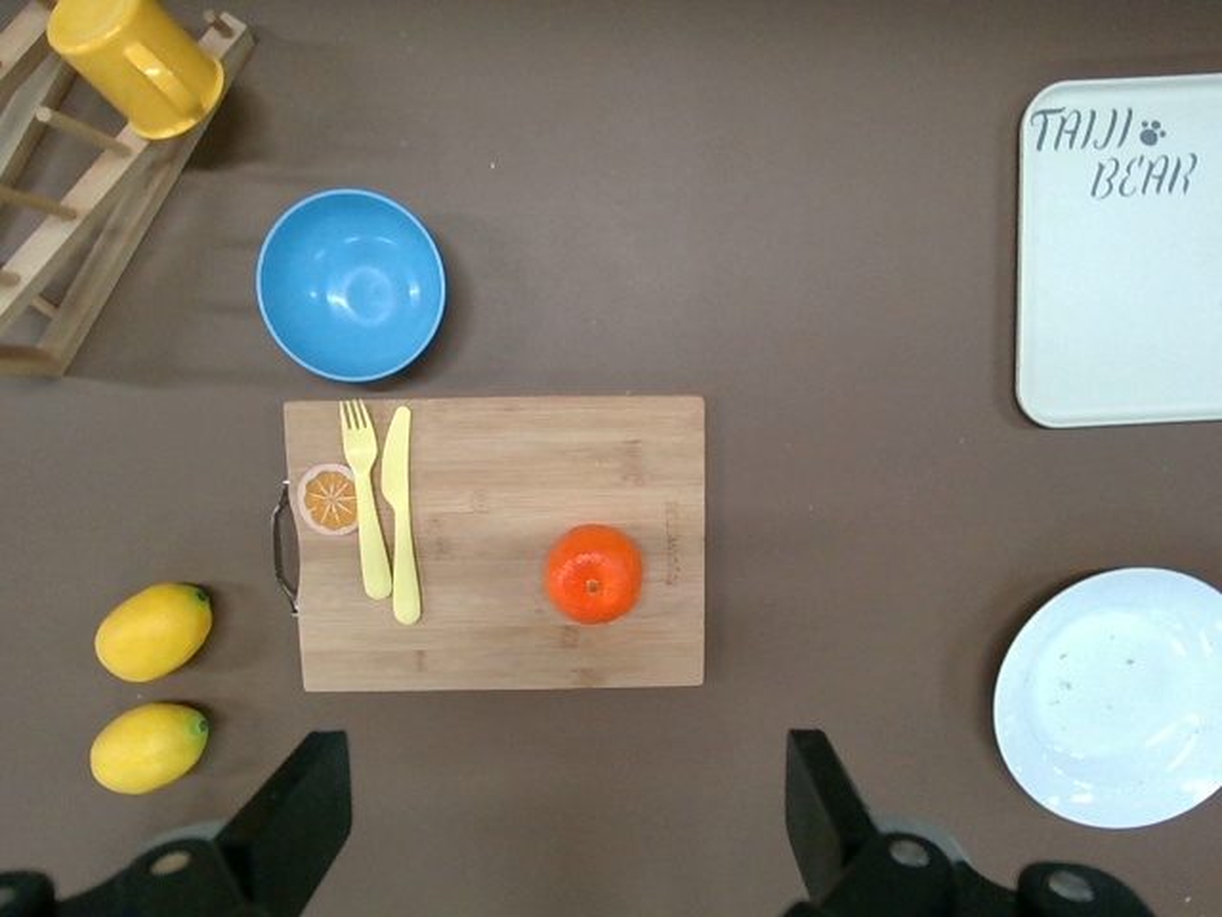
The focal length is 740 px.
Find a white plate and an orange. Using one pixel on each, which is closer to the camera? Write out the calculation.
White plate: at (1110, 682), depth ≈ 62.0 cm
Orange: at (596, 564), depth ≈ 53.6 cm
Depths: 53.6 < 62.0
Closer to the camera: orange
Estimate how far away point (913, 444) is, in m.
0.600
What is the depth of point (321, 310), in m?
0.559
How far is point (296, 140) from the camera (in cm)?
56.0
